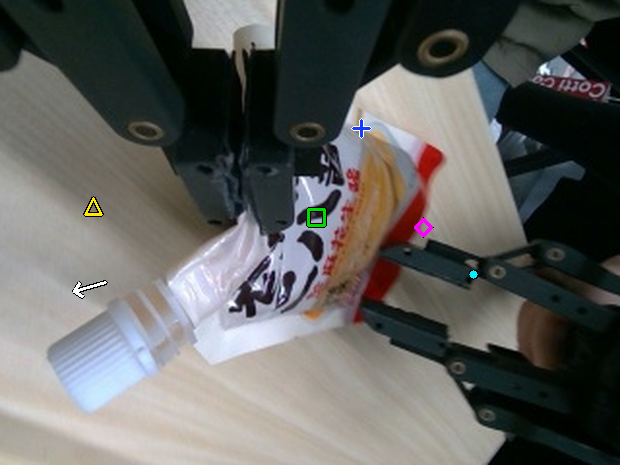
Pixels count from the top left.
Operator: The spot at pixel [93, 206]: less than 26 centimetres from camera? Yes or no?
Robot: Yes
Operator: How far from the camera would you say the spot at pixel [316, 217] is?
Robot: Approximately 13.3 centimetres
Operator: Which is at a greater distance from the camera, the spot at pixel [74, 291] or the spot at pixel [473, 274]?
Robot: The spot at pixel [473, 274]
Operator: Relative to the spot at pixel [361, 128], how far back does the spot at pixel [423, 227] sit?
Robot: Approximately 6.4 centimetres
